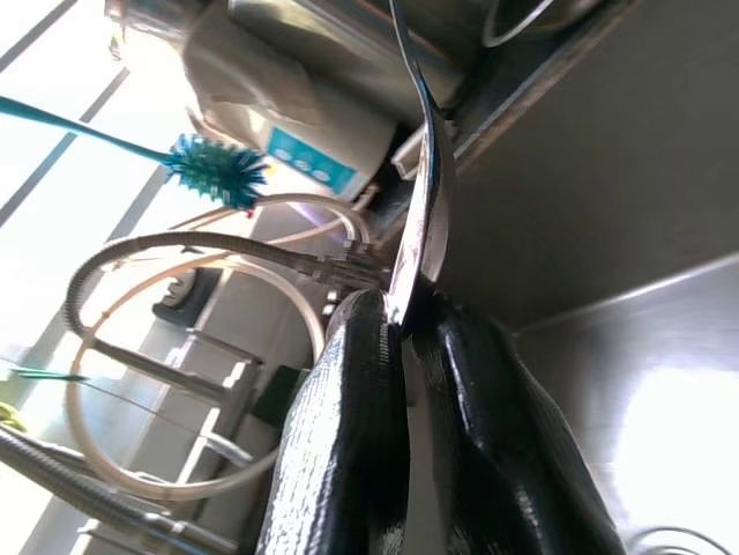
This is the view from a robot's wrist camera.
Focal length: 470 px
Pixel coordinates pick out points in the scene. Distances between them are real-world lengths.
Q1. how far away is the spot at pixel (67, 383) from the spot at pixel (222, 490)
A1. 16.7 centimetres

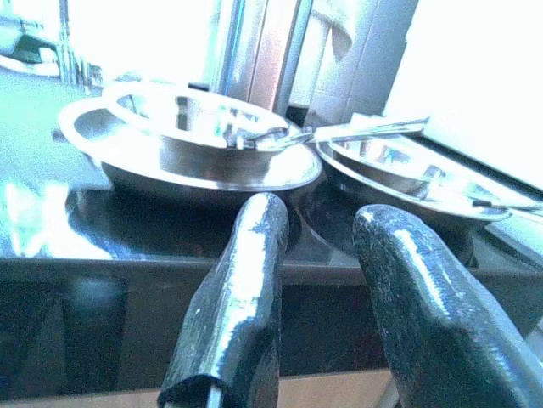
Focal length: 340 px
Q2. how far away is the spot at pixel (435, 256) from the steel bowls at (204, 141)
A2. 16.1 centimetres

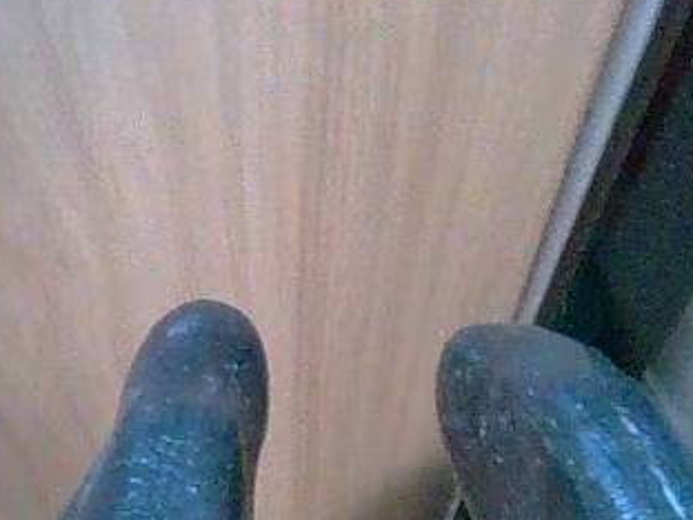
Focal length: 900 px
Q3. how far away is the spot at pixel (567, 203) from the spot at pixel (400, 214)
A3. 8.6 centimetres

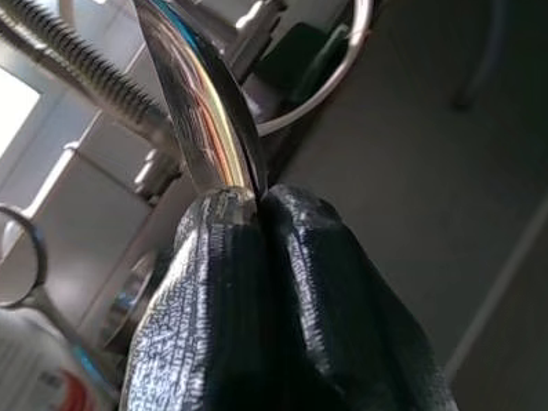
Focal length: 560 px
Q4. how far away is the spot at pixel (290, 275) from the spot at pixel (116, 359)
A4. 38.6 centimetres

